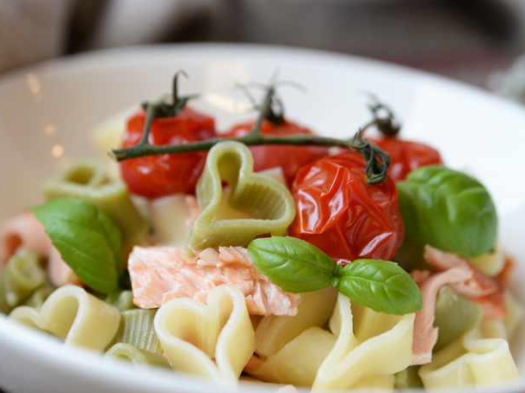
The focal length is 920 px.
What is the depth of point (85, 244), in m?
0.25
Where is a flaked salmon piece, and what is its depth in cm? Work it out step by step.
Location: (203, 277)
Endpoints: (127, 267), (296, 296)
Apparent size = √((296 - 127)² + (296 - 267)²) = 171 px
Real size ≈ 4.5 cm
Distance from the camera = focal length × real size / apparent size = 920 × 4.5 / 171 = 24.2 cm
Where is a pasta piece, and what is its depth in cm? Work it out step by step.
Location: (73, 317)
Endpoints: (15, 309), (118, 325)
Apparent size = √((118 - 15)² + (325 - 309)²) = 104 px
Real size ≈ 2.9 cm
Distance from the camera = focal length × real size / apparent size = 920 × 2.9 / 104 = 25.7 cm
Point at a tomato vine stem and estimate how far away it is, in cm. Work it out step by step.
Location: (256, 138)
Endpoints: (108, 151), (387, 154)
Apparent size = √((387 - 108)² + (154 - 151)²) = 279 px
Real size ≈ 7.6 cm
Distance from the camera = focal length × real size / apparent size = 920 × 7.6 / 279 = 25.1 cm
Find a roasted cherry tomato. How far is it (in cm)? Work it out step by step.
Location: (346, 210)
Endpoints: (299, 171), (396, 251)
Apparent size = √((396 - 299)² + (251 - 171)²) = 126 px
Real size ≈ 3.3 cm
Distance from the camera = focal length × real size / apparent size = 920 × 3.3 / 126 = 24.1 cm
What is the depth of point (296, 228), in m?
0.24
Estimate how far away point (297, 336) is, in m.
0.24
